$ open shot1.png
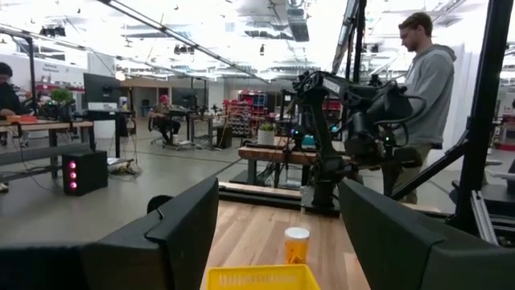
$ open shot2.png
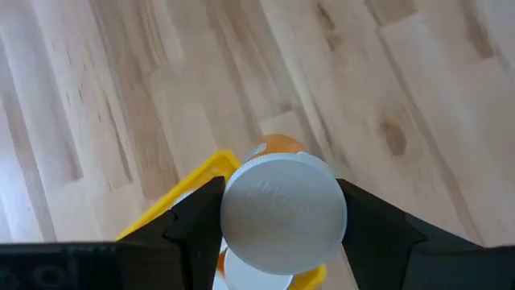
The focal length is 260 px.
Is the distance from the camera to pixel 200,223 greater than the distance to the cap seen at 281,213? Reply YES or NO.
NO
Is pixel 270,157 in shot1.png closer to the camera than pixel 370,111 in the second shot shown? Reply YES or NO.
NO
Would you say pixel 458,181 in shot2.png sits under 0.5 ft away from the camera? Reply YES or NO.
NO
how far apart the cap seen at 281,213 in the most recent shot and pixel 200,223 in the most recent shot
0.1 ft
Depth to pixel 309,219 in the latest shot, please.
0.3 ft
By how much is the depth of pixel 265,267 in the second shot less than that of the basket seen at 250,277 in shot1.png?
1.0 ft
